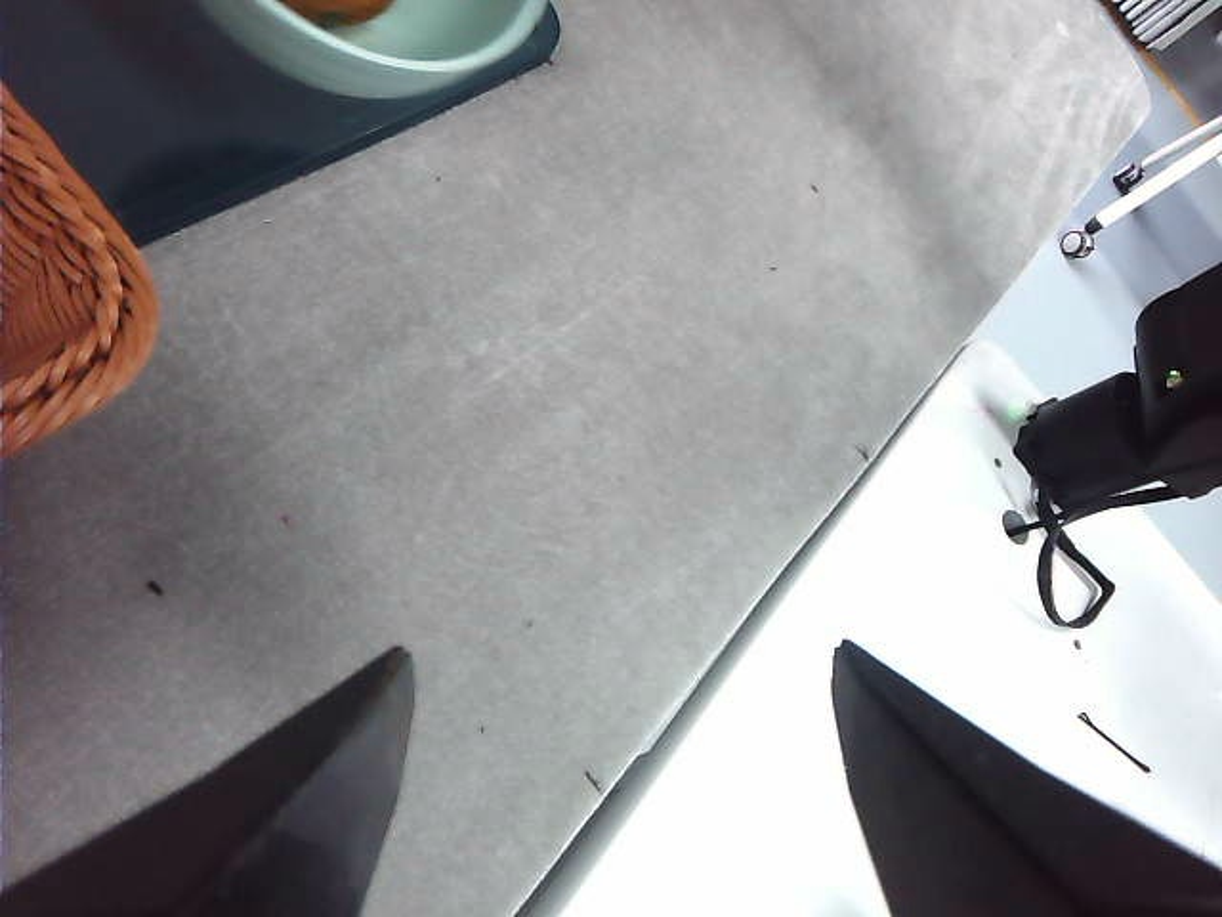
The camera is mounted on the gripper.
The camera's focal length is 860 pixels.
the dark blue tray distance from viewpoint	31.3 centimeters.
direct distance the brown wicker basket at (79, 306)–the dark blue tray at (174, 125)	11.7 centimeters.
